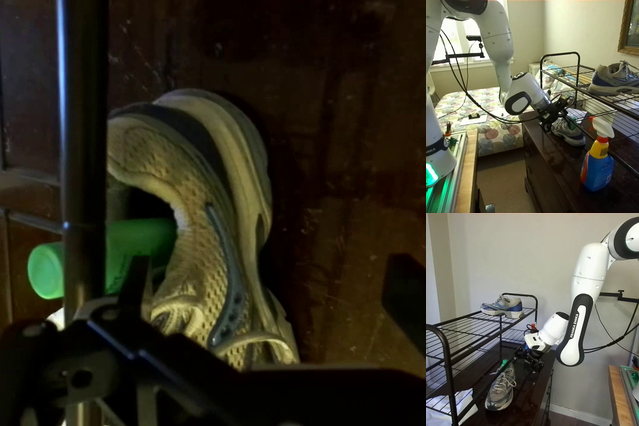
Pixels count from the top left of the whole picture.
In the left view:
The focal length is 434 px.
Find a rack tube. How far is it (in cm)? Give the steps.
Position in the image: (83, 147)
Opposite edges: (60, 161), (105, 161)
Size in the image = 105 - 60 = 45 px
Actual size ≈ 1.4 cm
Distance = focal length * actual size / size in the image = 434 * 1.4 / 45 = 13.5 cm
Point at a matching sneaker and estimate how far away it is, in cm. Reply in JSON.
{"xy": [216, 236], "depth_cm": 21.5}
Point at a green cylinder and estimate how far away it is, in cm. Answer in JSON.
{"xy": [138, 243], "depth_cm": 21.4}
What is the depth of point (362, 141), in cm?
23.2
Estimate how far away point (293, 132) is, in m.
0.252
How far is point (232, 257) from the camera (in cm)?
22.3
